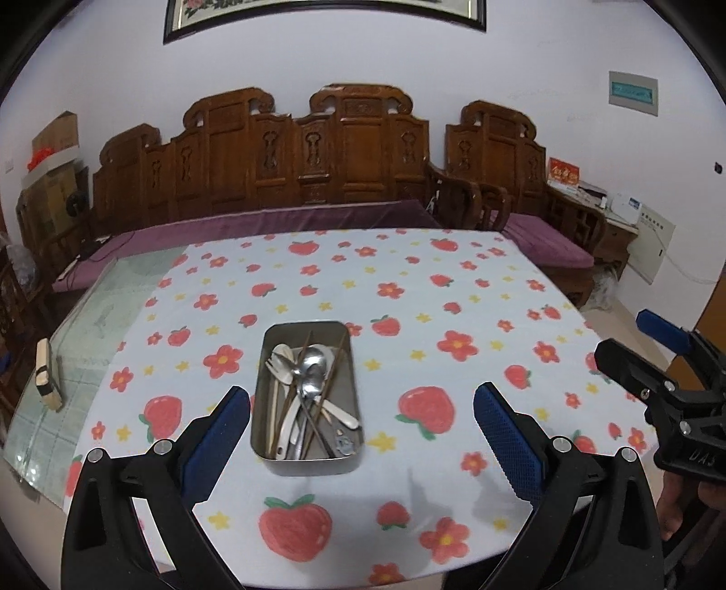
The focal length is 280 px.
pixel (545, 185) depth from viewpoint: 134.5 centimetres
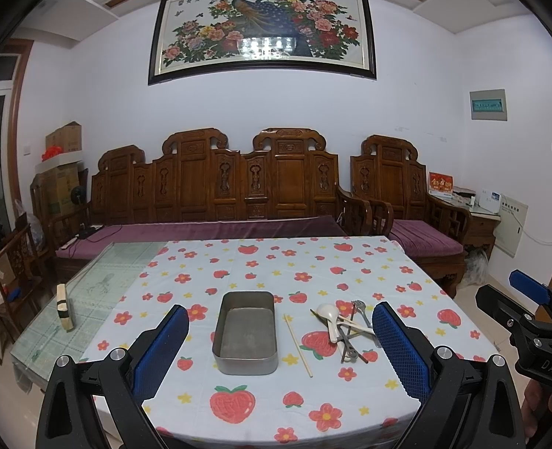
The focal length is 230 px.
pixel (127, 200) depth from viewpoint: 157.1 centimetres
